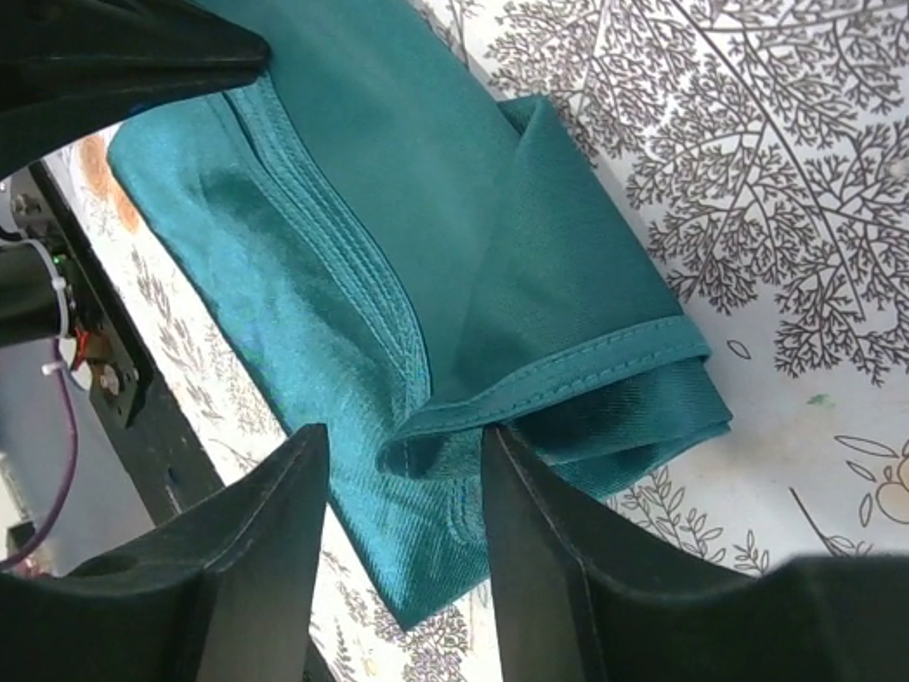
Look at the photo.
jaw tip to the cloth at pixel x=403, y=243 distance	7.5 centimeters.
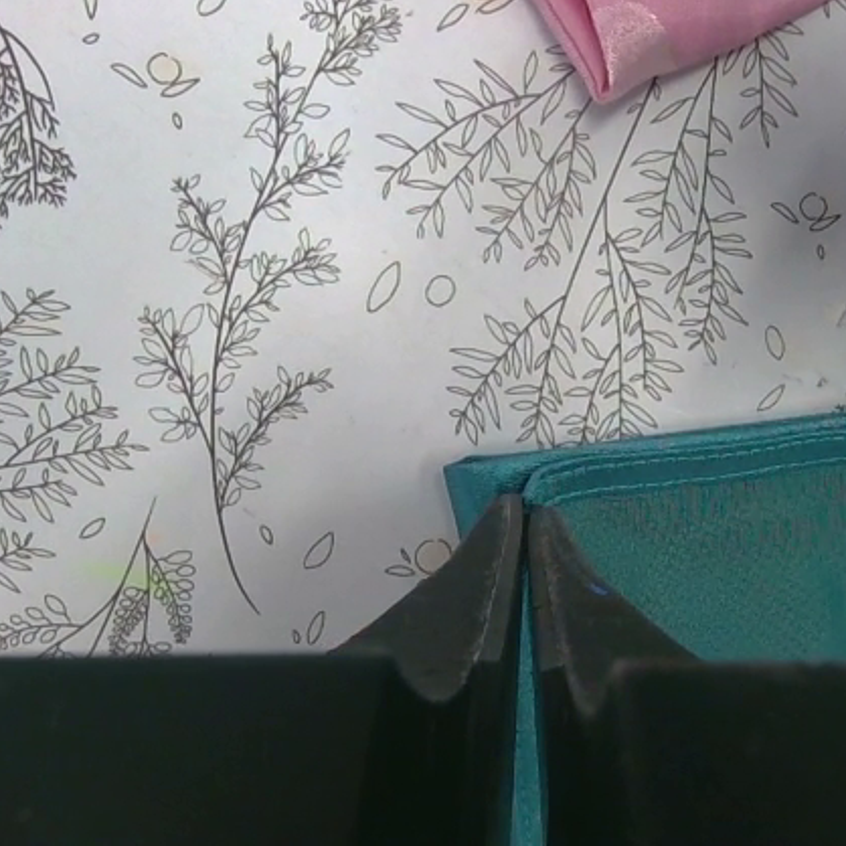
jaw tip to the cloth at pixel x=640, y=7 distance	9.7 centimeters.
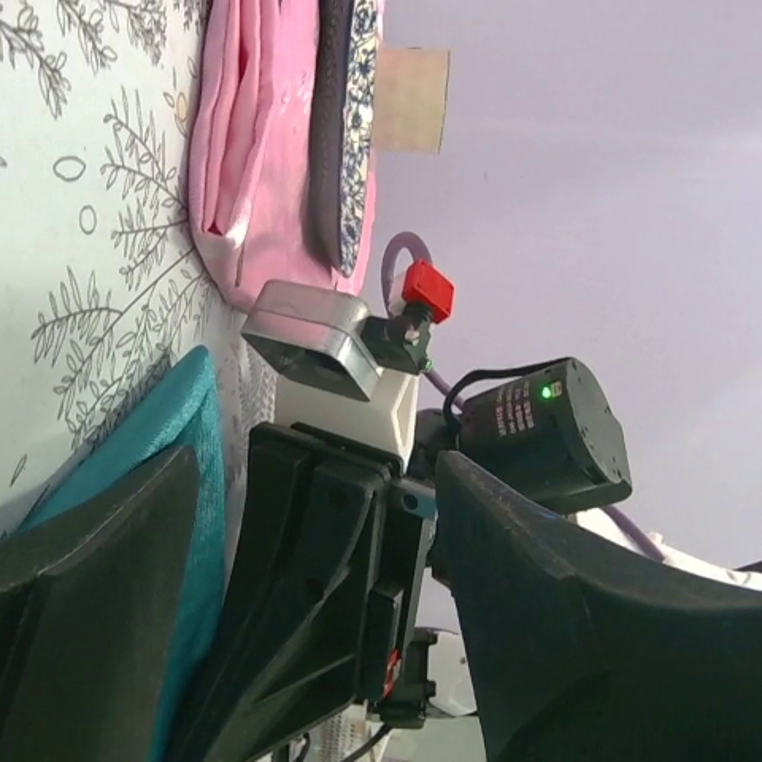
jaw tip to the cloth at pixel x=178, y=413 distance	3.5 centimeters.
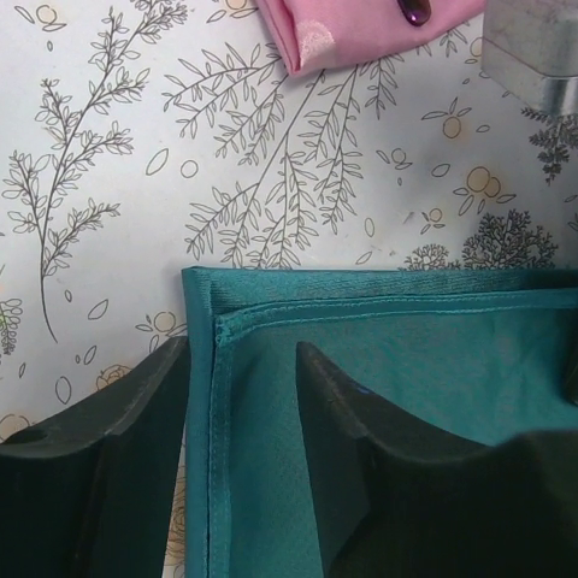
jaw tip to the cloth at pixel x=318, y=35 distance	10.7 centimeters.
